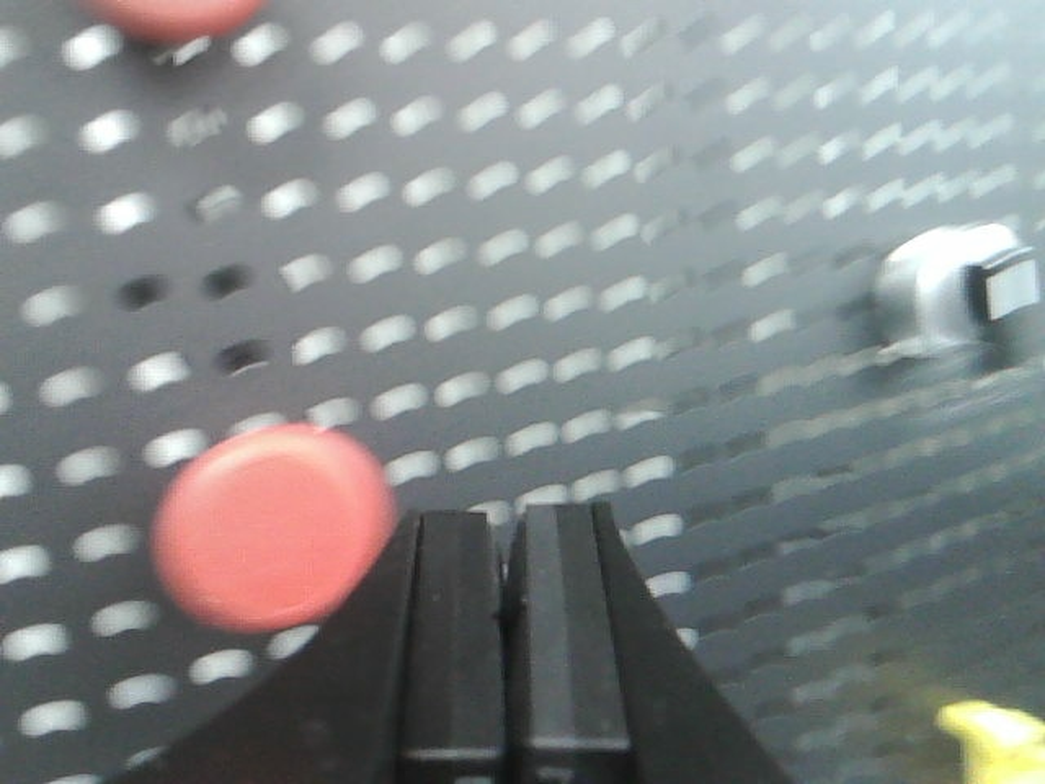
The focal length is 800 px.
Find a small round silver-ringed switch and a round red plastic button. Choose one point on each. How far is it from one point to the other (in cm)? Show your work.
Small round silver-ringed switch: at (957, 294), depth ≈ 24.1 cm
Round red plastic button: at (270, 525), depth ≈ 15.6 cm
Offset in the image plane ≈ 18.7 cm
Depth offset = 24.1 − 15.6 = 8.5 cm
Total distance = √(offset in the image plane² + depth offset²) = √(18.7² + 8.5²) = 20.5 cm
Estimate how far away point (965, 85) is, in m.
0.254
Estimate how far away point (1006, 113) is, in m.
0.262
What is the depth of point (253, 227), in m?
0.174
